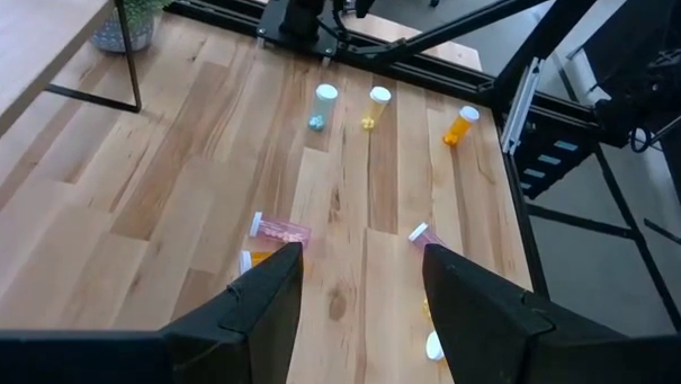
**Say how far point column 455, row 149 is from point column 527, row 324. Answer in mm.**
534

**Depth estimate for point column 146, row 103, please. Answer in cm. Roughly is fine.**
45

